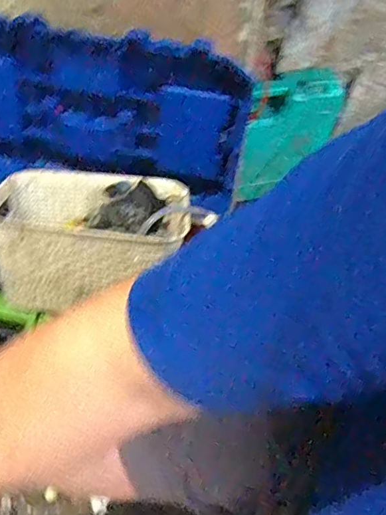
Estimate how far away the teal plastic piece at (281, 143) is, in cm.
88.5
